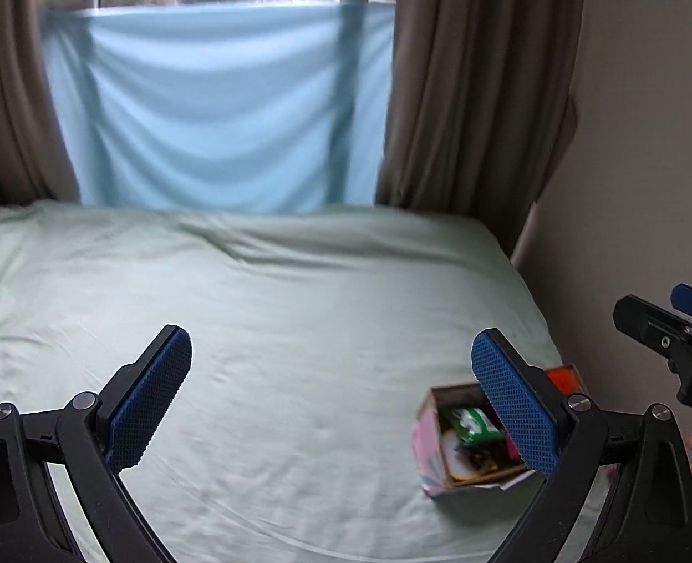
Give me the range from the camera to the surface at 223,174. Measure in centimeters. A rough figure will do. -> The camera is 102 cm from the surface at 223,174.
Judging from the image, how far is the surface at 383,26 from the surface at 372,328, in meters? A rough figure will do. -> Approximately 0.85 m.
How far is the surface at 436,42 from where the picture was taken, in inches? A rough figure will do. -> Roughly 27 in.
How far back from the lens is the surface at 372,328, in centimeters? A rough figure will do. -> The surface at 372,328 sits about 76 cm away.
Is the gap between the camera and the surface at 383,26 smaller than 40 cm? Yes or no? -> no
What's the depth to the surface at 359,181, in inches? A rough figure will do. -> Roughly 43 in.
